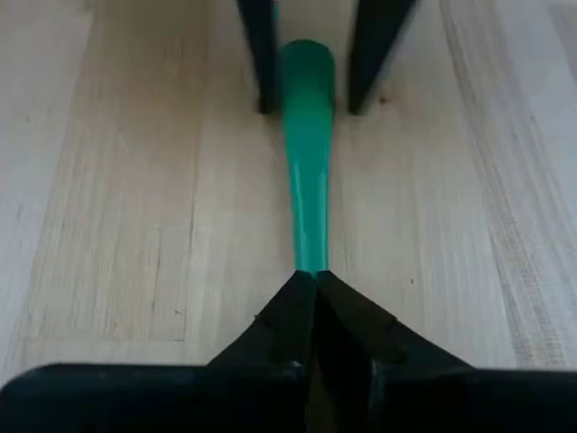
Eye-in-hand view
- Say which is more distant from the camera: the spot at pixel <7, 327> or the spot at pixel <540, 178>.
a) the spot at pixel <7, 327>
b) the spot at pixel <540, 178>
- b
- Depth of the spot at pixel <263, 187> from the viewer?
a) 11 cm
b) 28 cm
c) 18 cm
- a
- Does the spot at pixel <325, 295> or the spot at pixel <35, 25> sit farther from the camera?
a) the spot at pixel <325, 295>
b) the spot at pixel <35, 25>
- b
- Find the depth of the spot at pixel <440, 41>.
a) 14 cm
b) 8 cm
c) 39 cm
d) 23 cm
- a
